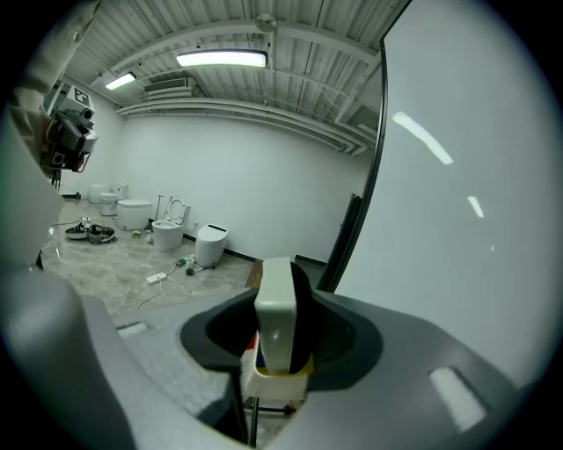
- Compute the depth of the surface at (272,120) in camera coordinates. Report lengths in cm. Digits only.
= 200
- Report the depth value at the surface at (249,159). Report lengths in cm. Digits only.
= 219
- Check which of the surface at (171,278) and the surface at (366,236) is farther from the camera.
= surface at (171,278)
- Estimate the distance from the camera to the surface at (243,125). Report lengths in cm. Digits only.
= 210
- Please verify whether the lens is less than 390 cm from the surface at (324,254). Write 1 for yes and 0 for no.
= 1
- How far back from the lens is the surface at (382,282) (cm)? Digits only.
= 11
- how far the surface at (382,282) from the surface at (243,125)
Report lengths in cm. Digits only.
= 291
